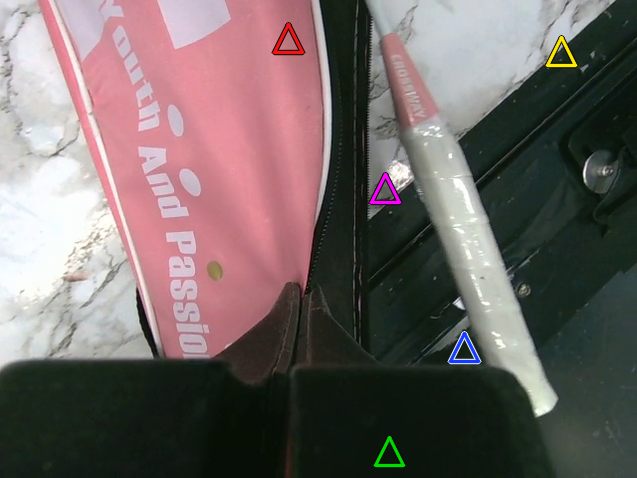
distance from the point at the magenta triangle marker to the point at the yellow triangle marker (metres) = 0.15
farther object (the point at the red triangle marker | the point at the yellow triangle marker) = point at the yellow triangle marker
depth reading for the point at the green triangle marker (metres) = 0.03
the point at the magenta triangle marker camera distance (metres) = 0.25
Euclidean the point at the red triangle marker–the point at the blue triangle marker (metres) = 0.23
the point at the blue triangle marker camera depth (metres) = 0.27
